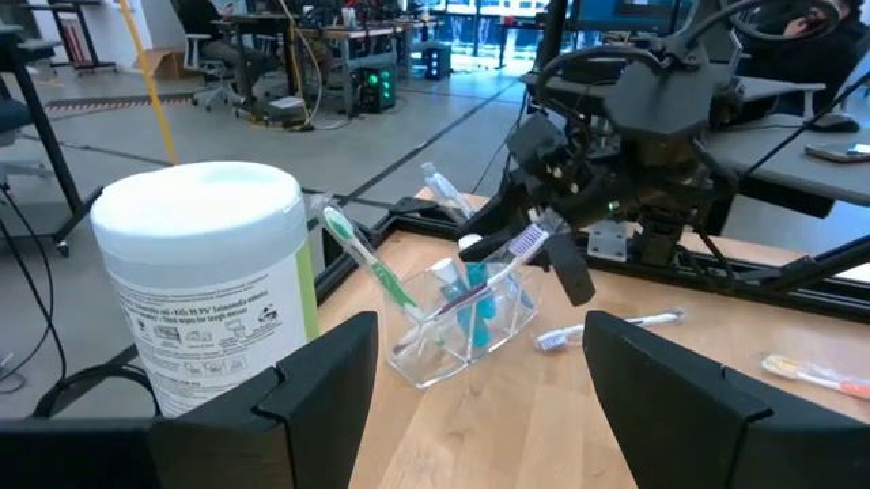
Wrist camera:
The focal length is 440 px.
end effector advance needed to reach the wipes canister: 9.7 centimetres
